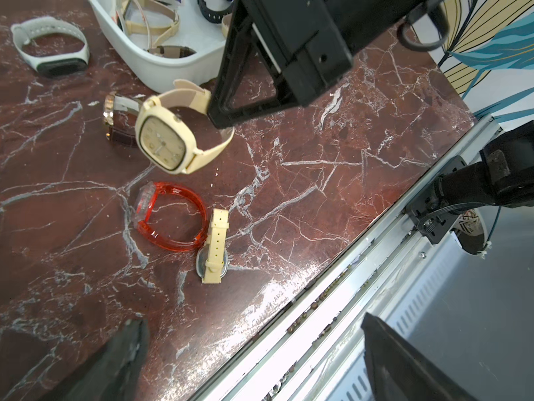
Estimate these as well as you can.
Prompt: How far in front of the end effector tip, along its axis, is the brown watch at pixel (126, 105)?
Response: 211 millimeters

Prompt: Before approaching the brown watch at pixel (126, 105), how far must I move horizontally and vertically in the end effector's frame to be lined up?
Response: Left 145 millimeters; up 63 millimeters

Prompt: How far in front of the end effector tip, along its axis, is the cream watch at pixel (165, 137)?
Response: 71 millimeters

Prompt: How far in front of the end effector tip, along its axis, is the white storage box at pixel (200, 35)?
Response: 333 millimeters

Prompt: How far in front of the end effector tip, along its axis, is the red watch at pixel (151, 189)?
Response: 137 millimeters

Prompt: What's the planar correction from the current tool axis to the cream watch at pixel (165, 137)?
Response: Left 53 millimeters; up 59 millimeters

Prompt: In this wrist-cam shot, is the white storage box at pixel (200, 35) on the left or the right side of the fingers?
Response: Left

